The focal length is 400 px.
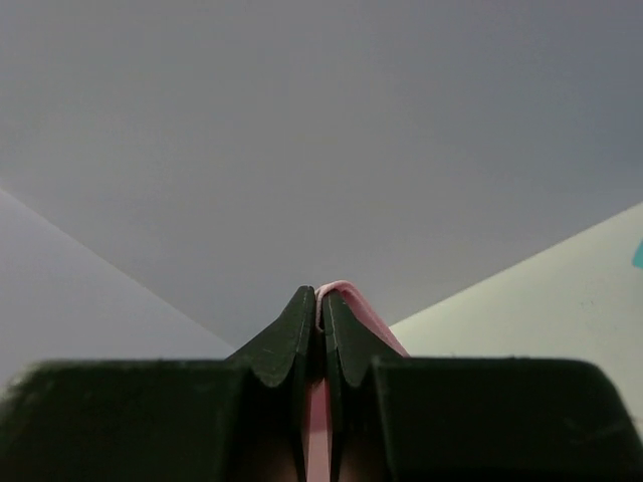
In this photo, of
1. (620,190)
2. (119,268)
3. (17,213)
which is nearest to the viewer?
(620,190)

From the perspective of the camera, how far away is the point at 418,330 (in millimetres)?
928

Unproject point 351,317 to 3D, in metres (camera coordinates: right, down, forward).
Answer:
(0.009, 0.021, 0.107)

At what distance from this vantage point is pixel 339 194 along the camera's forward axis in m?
0.80

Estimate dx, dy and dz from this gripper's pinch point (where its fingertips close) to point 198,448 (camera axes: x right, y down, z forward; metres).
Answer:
(-0.007, -0.001, -0.117)

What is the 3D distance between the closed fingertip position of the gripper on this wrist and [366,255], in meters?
0.75

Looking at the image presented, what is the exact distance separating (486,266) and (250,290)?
0.57 m

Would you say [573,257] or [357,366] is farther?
[573,257]

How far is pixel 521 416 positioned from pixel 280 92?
714 millimetres

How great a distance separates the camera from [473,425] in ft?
0.10

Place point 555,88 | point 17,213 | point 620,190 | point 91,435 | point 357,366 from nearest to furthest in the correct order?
point 91,435 < point 357,366 < point 555,88 < point 620,190 < point 17,213

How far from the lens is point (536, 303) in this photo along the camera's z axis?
738 millimetres

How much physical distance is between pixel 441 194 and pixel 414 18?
1.042 feet

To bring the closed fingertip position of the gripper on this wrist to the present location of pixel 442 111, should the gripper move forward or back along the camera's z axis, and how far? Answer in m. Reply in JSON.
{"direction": "forward", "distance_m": 0.519}

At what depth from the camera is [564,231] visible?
77.6cm

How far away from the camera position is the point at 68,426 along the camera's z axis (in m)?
0.03

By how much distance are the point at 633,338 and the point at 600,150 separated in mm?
314

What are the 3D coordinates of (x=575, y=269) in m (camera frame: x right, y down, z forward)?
(0.473, 0.055, 0.724)

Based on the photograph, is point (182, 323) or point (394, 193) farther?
point (182, 323)

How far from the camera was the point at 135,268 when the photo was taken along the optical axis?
1036 mm

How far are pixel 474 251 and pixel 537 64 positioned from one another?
0.38 m

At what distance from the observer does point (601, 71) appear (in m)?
0.59

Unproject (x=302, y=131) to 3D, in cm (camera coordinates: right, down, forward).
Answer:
(-3.0, -20.0, 72.6)

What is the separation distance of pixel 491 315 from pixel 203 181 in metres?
0.65

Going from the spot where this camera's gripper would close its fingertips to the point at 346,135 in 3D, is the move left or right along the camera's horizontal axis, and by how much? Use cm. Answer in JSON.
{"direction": "right", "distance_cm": 5.1}

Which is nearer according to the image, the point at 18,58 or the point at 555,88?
the point at 555,88

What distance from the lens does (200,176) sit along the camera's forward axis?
2.699 feet
